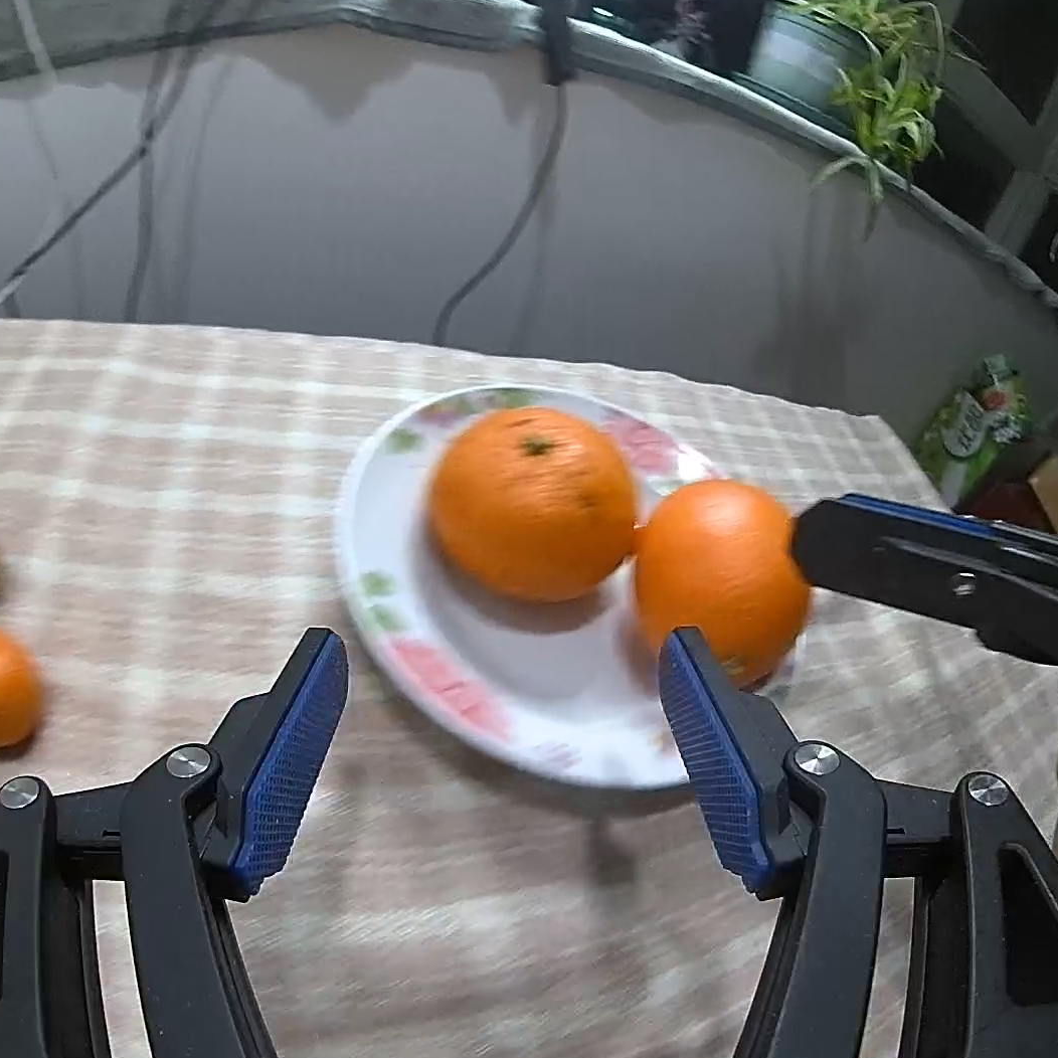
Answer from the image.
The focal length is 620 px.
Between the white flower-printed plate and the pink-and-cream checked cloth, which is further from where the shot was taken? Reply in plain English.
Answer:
My answer is the white flower-printed plate.
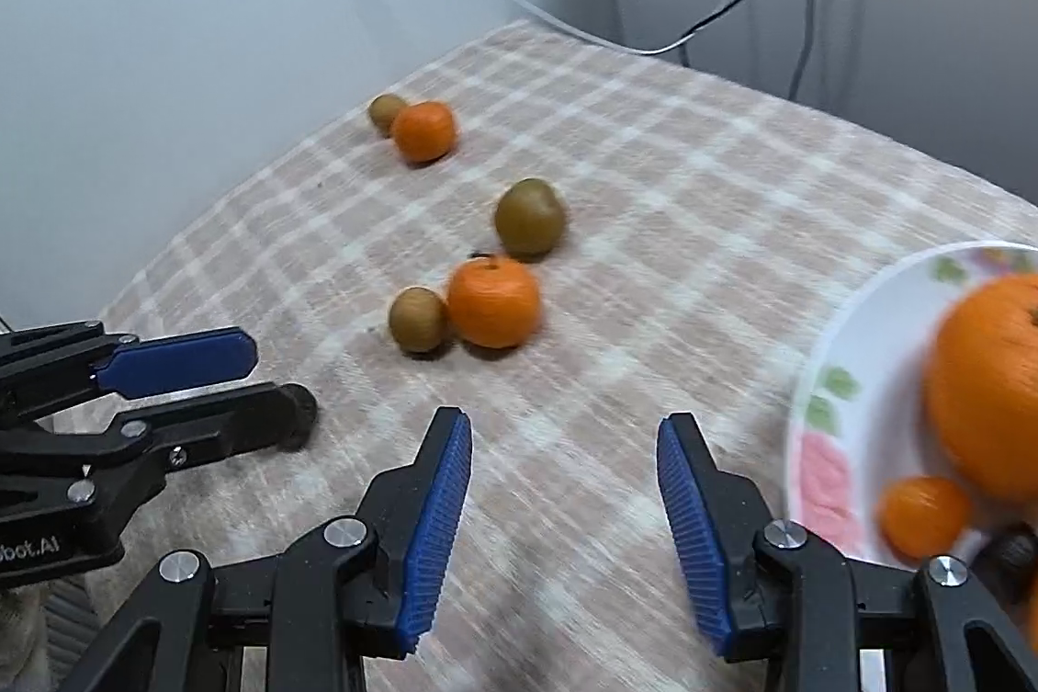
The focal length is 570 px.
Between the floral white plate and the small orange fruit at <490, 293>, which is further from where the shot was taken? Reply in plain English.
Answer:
My answer is the small orange fruit.
